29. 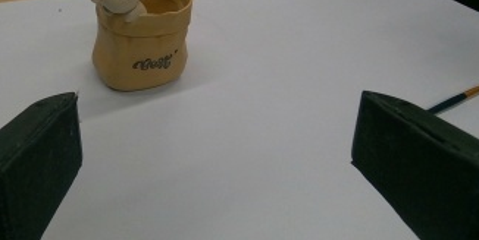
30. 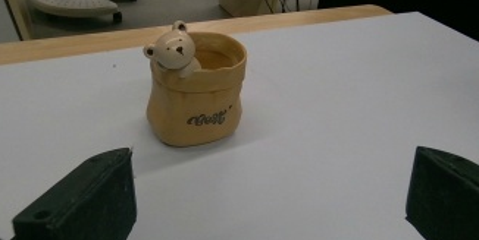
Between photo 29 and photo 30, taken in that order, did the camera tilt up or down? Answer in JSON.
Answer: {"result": "up"}
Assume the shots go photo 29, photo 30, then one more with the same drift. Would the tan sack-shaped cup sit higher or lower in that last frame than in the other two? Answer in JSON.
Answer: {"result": "lower"}
